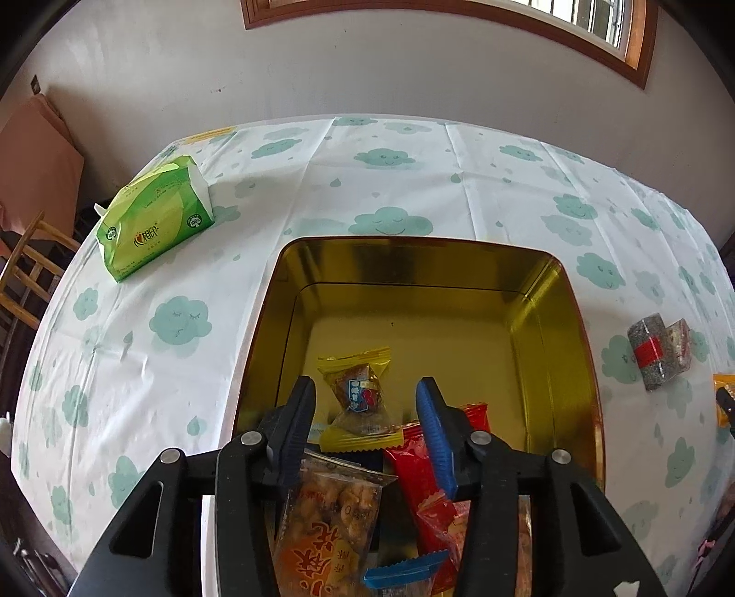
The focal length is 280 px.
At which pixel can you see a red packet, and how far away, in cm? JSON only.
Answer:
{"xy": [413, 463], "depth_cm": 12.2}

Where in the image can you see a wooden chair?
[28,275]

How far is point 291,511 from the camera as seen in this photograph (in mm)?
99

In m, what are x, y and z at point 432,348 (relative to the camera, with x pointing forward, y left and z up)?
(0.178, -0.043, -0.023)

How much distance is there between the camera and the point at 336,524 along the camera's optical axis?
0.097 metres

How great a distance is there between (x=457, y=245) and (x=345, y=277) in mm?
76

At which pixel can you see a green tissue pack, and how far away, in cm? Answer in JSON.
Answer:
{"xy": [156, 216], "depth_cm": 20.4}

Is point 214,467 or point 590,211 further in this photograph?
point 590,211

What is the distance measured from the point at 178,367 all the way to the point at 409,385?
0.166 m

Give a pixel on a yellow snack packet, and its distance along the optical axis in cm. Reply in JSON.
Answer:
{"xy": [360, 399], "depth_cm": 13.4}

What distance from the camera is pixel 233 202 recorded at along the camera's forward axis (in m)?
0.266

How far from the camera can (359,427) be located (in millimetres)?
132

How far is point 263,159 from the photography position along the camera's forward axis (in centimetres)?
31.0

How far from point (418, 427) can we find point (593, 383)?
0.097m

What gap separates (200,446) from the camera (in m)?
0.147

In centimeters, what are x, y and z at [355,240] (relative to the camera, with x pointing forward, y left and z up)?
(15.9, 0.6, 4.1)

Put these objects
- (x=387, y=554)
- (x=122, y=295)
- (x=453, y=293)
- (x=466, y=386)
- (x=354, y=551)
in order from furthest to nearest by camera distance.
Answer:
(x=122, y=295)
(x=453, y=293)
(x=466, y=386)
(x=387, y=554)
(x=354, y=551)

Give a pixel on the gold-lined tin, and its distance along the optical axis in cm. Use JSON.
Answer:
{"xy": [570, 293], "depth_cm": 13.4}

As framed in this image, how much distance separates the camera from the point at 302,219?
241mm

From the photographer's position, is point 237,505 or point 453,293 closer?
point 237,505

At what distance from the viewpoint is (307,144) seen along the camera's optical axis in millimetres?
319

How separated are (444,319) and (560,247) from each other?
0.150 meters
